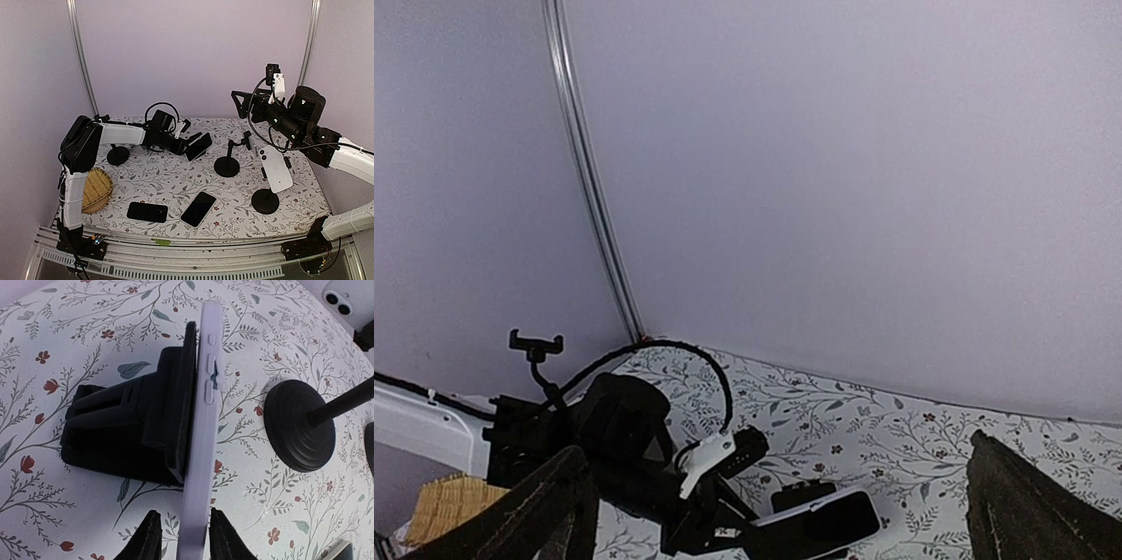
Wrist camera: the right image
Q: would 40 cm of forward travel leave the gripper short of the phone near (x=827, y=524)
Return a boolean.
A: false
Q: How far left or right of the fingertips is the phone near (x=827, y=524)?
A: 0.055 m right
